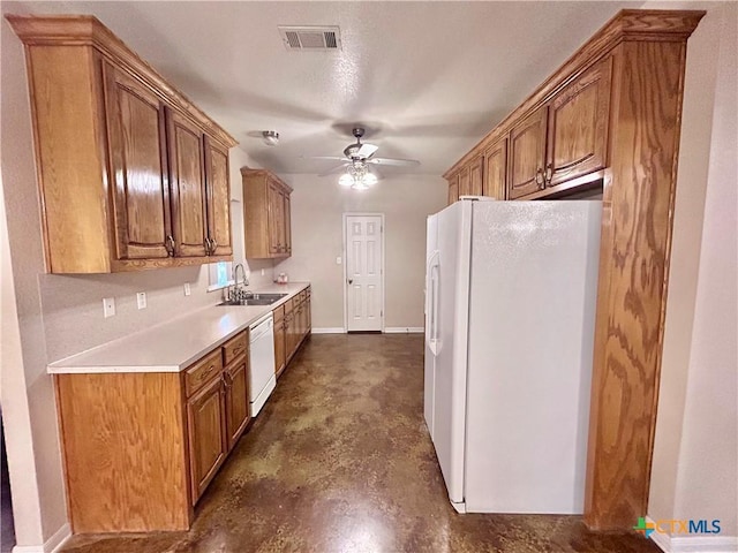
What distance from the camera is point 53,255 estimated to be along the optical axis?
1589 millimetres

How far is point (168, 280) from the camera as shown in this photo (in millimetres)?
2641

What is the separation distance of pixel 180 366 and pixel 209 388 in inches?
14.9

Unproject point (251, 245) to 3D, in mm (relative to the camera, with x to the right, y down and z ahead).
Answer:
(-1517, -396, 4289)

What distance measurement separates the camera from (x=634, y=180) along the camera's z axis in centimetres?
159

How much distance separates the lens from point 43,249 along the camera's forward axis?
1.58m

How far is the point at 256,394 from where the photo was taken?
2.81 m

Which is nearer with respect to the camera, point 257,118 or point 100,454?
point 100,454

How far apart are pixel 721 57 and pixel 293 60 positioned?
7.00ft

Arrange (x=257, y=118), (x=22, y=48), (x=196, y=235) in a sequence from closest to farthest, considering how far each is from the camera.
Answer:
(x=22, y=48) < (x=196, y=235) < (x=257, y=118)

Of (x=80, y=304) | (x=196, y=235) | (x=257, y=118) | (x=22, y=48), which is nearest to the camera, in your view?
(x=22, y=48)

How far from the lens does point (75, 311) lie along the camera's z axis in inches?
69.3

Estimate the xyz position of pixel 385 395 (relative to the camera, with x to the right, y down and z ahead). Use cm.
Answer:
(17, 121, 336)

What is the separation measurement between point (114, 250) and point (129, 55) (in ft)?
3.22

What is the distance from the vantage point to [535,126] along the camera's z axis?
2303 millimetres

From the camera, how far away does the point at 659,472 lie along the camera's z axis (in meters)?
1.70

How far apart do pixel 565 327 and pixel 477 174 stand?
215cm

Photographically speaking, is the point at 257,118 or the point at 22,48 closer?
the point at 22,48

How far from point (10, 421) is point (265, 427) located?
5.20 feet

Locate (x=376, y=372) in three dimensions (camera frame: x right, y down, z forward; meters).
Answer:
(0.09, 1.15, 3.97)

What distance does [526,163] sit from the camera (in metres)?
2.45

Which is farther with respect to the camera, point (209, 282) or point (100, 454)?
point (209, 282)

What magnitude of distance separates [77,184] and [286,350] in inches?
107
